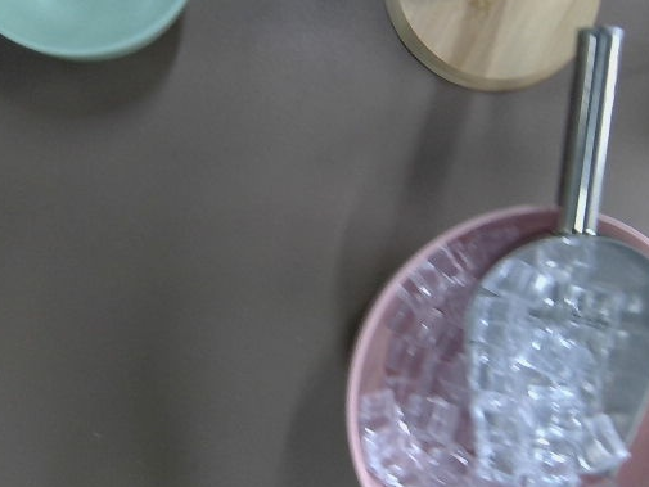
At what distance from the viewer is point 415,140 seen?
393 millimetres

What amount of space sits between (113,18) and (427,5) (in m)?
0.197

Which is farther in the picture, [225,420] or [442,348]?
[225,420]

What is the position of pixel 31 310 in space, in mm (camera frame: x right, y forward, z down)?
(-177, 351, 40)

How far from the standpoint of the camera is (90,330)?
1.171 ft

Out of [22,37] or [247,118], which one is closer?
[22,37]

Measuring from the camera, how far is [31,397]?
0.350m

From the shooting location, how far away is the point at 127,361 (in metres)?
0.361

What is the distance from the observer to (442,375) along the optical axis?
12.77 inches

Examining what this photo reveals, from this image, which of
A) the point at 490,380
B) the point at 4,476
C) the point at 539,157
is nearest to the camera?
the point at 490,380

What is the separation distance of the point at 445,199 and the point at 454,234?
93 millimetres

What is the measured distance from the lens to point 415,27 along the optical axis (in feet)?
1.258

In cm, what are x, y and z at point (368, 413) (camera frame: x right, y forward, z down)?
(2.4, 32.5, 9.2)

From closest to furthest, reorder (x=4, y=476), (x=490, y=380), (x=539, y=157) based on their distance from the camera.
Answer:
(x=490, y=380)
(x=4, y=476)
(x=539, y=157)

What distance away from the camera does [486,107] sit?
0.403 metres

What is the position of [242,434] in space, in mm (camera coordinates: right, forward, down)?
(-52, 373, 120)

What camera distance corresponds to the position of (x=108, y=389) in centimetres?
35.9

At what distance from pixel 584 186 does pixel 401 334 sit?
4.60 inches

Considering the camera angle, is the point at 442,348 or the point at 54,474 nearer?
the point at 442,348

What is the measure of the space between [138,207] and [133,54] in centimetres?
9.5

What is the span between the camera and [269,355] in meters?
0.375

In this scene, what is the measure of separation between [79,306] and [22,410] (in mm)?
70

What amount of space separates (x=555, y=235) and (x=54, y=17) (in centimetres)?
30.8
